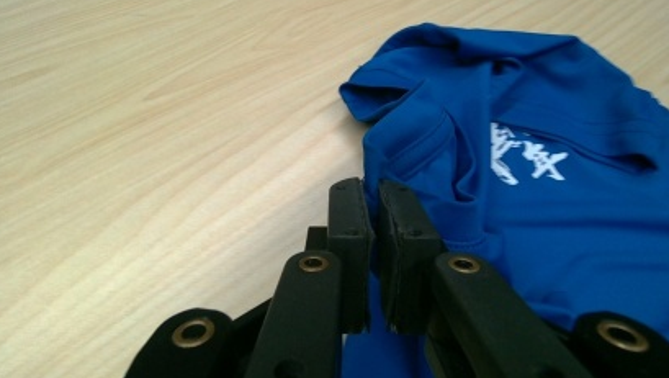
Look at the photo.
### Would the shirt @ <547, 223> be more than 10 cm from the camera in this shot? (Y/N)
Y.

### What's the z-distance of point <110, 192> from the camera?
18.0 cm.

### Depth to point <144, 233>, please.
17.0 cm.

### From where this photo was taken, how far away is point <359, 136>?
20.0 cm.

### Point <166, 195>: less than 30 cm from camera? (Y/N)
Y.

